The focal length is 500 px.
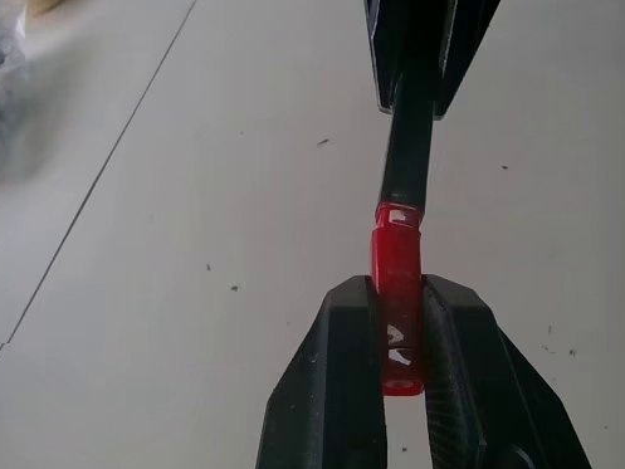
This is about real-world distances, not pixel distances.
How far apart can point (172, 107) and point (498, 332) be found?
11.42 inches

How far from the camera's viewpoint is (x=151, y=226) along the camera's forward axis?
255 mm

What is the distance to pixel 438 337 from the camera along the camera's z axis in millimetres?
78

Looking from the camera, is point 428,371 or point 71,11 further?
point 71,11

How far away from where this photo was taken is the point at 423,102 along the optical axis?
0.110 m

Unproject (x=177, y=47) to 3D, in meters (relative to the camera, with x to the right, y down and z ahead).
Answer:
(-0.097, -0.136, 0.372)

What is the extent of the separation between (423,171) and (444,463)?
5.9 cm

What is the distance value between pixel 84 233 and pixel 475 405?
256 millimetres

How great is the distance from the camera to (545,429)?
0.197 feet

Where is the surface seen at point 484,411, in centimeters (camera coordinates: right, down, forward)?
(2.2, 2.3, 6.1)

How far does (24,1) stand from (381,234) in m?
0.520

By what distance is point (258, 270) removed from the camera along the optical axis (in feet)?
0.692

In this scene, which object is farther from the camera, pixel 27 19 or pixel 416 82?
pixel 27 19

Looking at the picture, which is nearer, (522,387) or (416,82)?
(522,387)

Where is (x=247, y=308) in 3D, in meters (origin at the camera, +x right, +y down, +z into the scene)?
(-0.026, 0.030, 0.201)

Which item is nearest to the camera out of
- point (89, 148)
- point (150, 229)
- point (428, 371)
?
point (428, 371)

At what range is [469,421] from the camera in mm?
61

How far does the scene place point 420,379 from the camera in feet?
0.291

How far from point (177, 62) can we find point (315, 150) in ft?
0.550

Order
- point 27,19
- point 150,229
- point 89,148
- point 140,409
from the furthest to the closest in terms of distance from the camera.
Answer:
point 27,19 > point 89,148 > point 150,229 > point 140,409

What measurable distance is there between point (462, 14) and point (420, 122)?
0.024m

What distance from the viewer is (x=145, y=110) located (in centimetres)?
33.2

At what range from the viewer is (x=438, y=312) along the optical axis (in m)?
0.080
